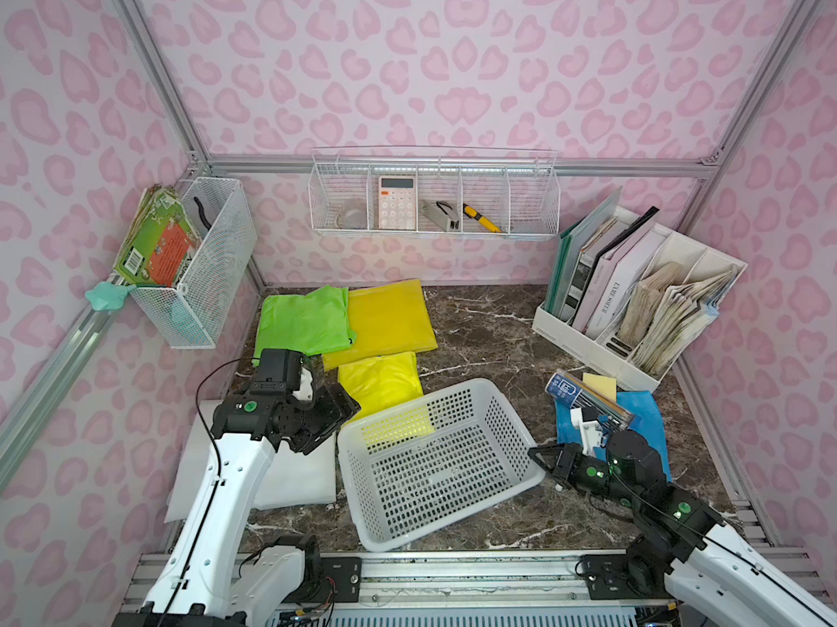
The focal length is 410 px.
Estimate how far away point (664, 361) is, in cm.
95.3
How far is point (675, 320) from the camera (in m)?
0.879
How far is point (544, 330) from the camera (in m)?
1.094
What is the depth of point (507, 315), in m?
1.154
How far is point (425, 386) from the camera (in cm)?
101.2
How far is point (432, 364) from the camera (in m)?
1.052
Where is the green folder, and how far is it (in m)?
(572, 238), 0.882 m
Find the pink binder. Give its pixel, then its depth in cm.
(620, 272), 90.3 cm
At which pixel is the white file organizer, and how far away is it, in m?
(620, 280), 0.907 m
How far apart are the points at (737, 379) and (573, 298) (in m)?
0.407
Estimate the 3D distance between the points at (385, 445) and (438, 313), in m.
0.416
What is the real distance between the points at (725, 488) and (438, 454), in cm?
59.7
